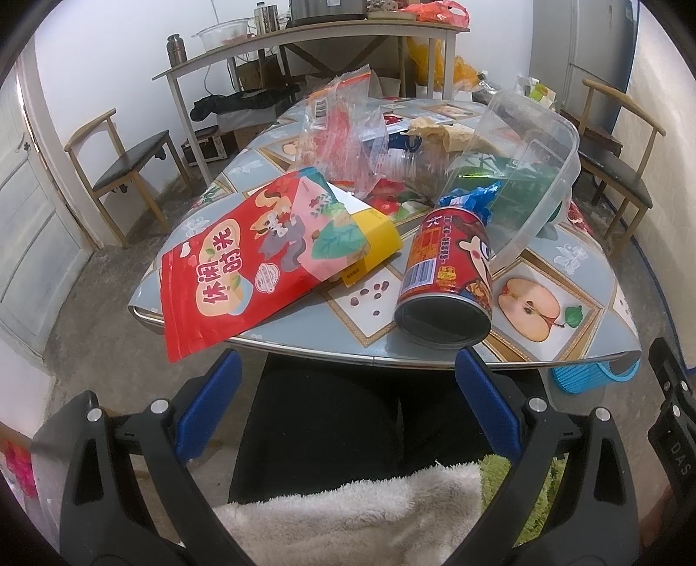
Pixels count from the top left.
depth gap the spot at (179,93) vs the spot at (376,217): 54.7 cm
depth gap the spot at (197,105) vs the spot at (310,338): 71.0 cm
depth gap the spot at (212,118) vs the spot at (480,155): 118.8 cm
camera range to the spot at (260,327): 21.2 cm
